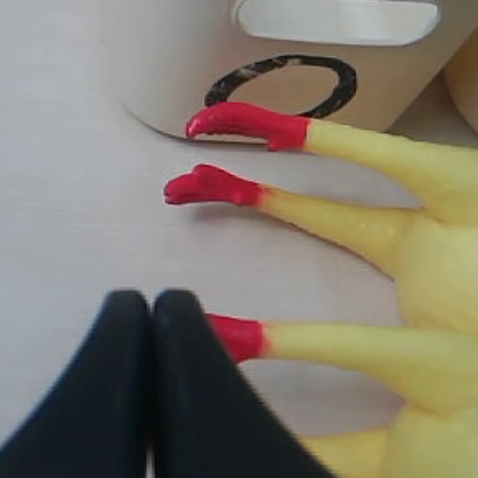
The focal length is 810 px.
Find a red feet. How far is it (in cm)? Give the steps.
Pixel: (284, 131)
Edge pixels: (193, 117), (305, 133)
Apparent size = √((305 − 193)² + (133 − 117)²) = 113 px
Real size ≈ 4.4 cm
Depth = focal length × real size ÷ apparent size = 810 × 4.4 ÷ 113 = 31.5 cm
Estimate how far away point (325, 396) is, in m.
0.338
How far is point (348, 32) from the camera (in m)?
0.427
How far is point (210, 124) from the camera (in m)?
0.320
